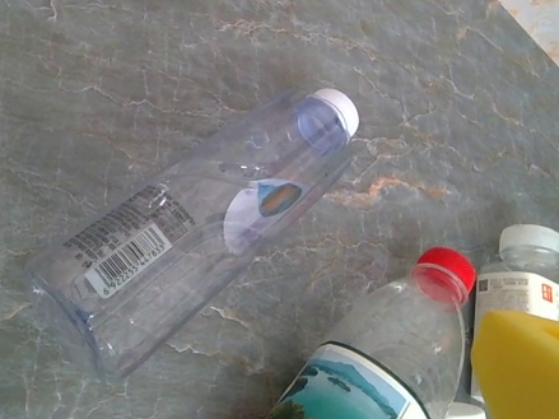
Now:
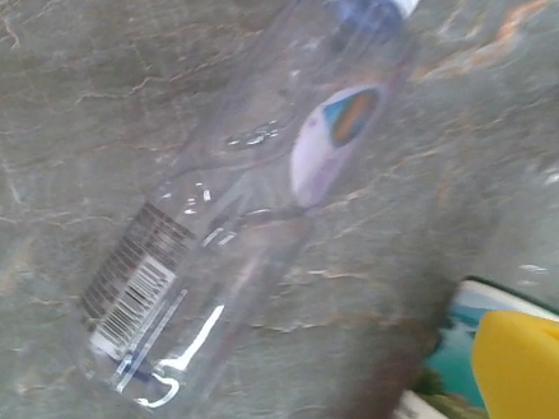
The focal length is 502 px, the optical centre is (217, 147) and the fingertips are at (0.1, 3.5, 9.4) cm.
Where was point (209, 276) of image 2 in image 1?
[189, 261]
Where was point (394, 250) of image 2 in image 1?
[272, 312]
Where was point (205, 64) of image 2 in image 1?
[190, 112]
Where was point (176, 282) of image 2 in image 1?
[170, 252]
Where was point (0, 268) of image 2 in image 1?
out of view
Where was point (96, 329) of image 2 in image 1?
[91, 266]
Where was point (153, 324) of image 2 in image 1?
[139, 280]
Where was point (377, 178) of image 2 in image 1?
[275, 253]
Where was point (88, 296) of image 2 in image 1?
[84, 240]
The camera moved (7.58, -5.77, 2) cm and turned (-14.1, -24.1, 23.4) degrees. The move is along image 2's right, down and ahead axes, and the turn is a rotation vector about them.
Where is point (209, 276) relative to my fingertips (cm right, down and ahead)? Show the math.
Same point in image 1: (189, 261)
Lens distortion: small
With the camera's turn undone = (189, 261) rotated by (14.1, 24.1, -23.4) degrees = (428, 98)
Disparity in x = 428 - 209 = 219 px
Pixels from centre = 428 - 217 = 211 px
Depth = (focal length · move right - pixels from centre · move ahead) / disparity = (502 · 7.58 - 211 · 2) / 219 = (3805.16 - 422) / 219 = 3383.16 / 219 = 15.4 cm
Right of the camera = (x - centre x) · depth / focal length = (209 - 217) · 15.4 / 502 = -0.2 cm
Down from the camera = (y - centre y) · depth / focal length = (276 - 147) · 15.4 / 502 = 4.0 cm
From the fingertips = (right, down, depth) - fingertips = (-0.2, 4.0, 15.4) - (0.1, 3.5, 9.4) = (-0.3, 0.5, 6.0) cm
Between the fingers? no
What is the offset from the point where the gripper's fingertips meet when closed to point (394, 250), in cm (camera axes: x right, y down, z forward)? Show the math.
Same point in image 1: (272, 312)
Lens distortion: small
With the camera's turn undone = (272, 312) rotated by (14.1, 24.1, -23.4) degrees = (545, 115)
Disparity in x = 545 - 394 = 151 px
Pixels from centre = 545 - 217 = 328 px
Depth = (focal length · move right - pixels from centre · move ahead) / disparity = (502 · 7.58 - 328 · 2) / 151 = (3805.16 - 656) / 151 = 3149.16 / 151 = 20.9 cm
Right of the camera = (x - centre x) · depth / focal length = (394 - 217) · 20.9 / 502 = 7.4 cm
Down from the camera = (y - centre y) · depth / focal length = (250 - 147) · 20.9 / 502 = 4.3 cm
From the fingertips = (right, down, depth) - fingertips = (7.4, 4.3, 20.9) - (0.1, 3.5, 9.4) = (7.3, 0.8, 11.5) cm
Between the fingers? no
